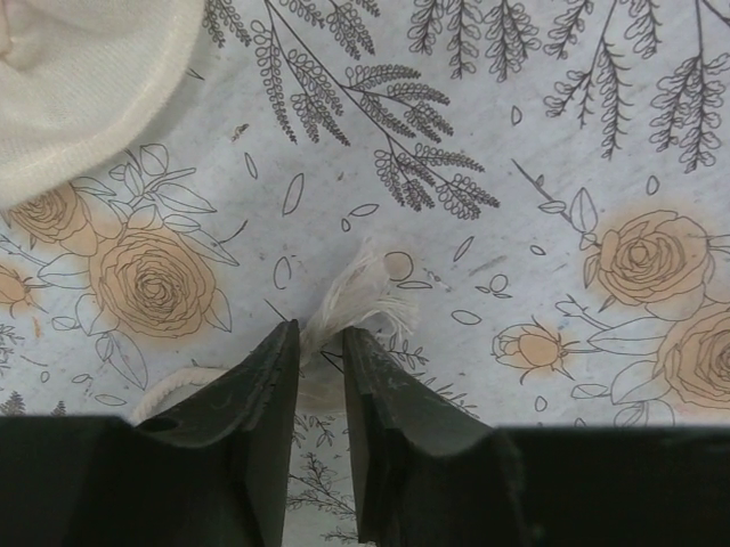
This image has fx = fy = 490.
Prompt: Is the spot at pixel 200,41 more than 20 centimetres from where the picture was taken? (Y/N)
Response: N.

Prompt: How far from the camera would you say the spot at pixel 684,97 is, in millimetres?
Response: 114

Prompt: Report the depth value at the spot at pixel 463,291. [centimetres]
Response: 14.1

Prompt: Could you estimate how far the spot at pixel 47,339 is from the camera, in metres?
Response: 0.165

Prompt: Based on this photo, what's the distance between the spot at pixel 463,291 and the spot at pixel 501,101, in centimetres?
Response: 5.1

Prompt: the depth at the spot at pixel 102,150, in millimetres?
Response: 103

